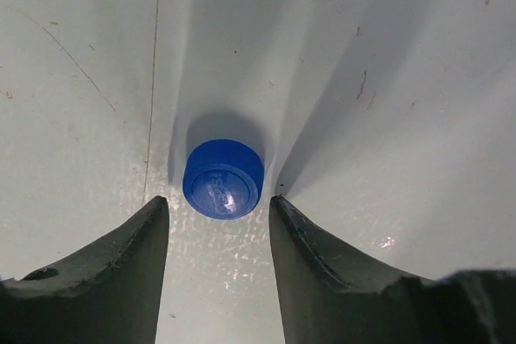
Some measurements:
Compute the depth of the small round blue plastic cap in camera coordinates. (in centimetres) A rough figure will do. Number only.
13
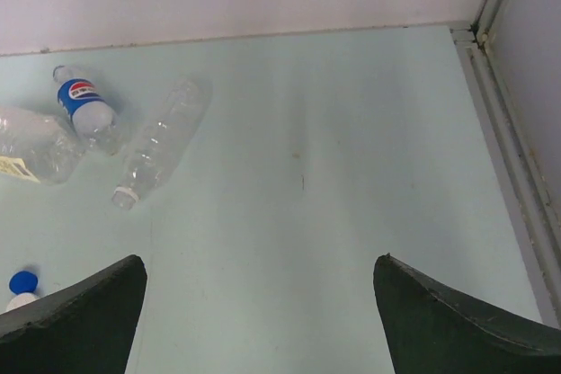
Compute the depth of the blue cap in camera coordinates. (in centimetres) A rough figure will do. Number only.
48
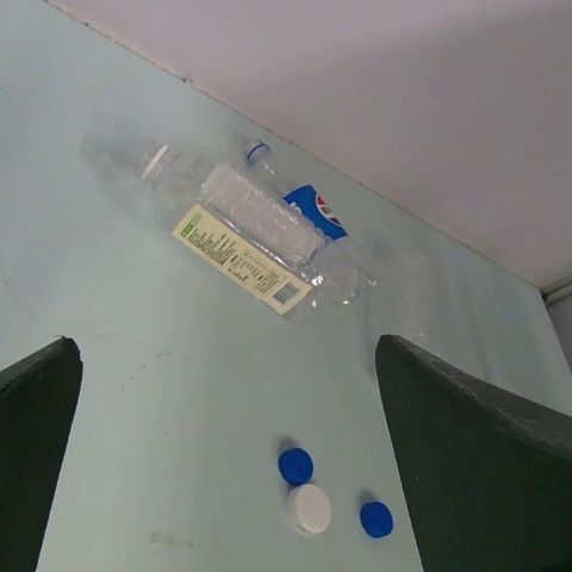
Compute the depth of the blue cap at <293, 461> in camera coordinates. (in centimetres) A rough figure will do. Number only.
44
